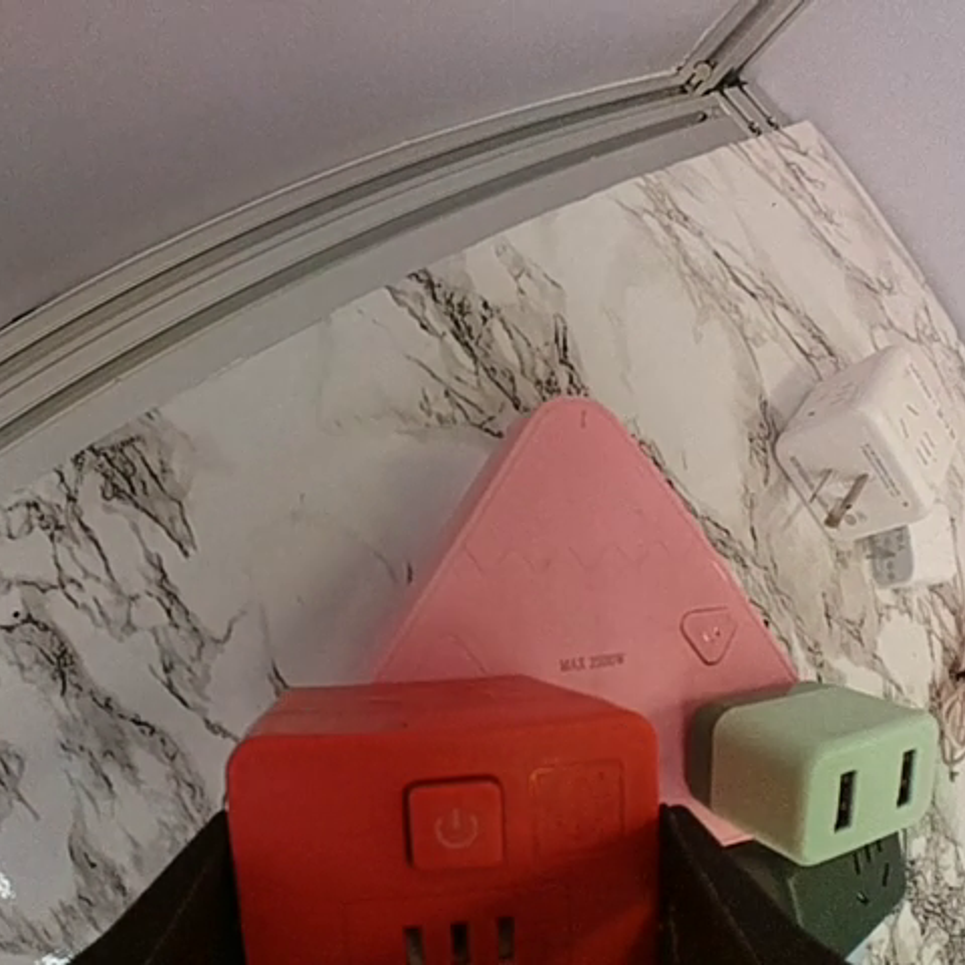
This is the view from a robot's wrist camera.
Input: Splitting the picture with one vertical line so the pink power strip at pixel (x=575, y=553) and the green adapter at pixel (x=817, y=775) land on different sides, which side gets the green adapter at pixel (x=817, y=775): right or left?
Output: right
Input: Which side of the green adapter at pixel (x=817, y=775) is the pink power strip at pixel (x=575, y=553) on, right or left?
Output: left
Input: Suppose a radar at the camera lens pinged once. Would the echo off the pink power strip at pixel (x=575, y=553) arrive after the echo off the red plug at pixel (x=445, y=805)?
Output: yes
Input: Suppose scene points in front of the lens get negative z values. Which object's z is the minimum of the two, the red plug at pixel (x=445, y=805) or the pink power strip at pixel (x=575, y=553)?
Output: the pink power strip
